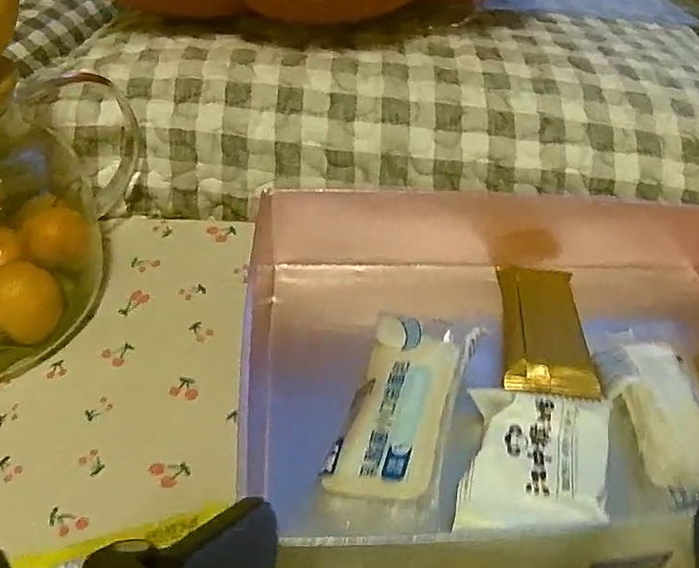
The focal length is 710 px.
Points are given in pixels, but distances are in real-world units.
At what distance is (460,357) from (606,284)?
12.4 centimetres

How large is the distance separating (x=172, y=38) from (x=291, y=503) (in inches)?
12.45

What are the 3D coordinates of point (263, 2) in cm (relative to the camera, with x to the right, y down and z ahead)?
(-5.6, -16.7, 39.6)

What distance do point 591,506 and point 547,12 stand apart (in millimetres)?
435

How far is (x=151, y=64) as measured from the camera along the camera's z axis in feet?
1.34

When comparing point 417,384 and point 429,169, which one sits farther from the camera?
point 429,169

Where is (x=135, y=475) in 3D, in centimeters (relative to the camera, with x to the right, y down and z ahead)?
(-8.9, 7.5, 27.1)

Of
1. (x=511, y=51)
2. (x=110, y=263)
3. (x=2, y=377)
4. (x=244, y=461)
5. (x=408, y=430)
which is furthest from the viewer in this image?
(x=511, y=51)

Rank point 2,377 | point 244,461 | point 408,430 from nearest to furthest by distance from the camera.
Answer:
1. point 244,461
2. point 408,430
3. point 2,377

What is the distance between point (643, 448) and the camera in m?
0.26

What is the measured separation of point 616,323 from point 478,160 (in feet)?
0.40

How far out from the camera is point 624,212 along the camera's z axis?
0.36m

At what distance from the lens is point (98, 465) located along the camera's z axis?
27.5cm

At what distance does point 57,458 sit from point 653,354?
267 mm

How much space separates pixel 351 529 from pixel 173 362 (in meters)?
0.13

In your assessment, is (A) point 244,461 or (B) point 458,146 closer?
(A) point 244,461

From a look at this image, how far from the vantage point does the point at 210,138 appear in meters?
0.39

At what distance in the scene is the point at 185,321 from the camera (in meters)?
0.34

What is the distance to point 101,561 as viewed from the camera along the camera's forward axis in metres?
0.09

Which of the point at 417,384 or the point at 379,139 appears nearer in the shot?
the point at 417,384

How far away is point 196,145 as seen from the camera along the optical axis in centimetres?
39.4

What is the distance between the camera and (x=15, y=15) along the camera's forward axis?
0.911 ft

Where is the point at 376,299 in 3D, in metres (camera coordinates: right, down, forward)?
(0.013, 0.008, 0.351)
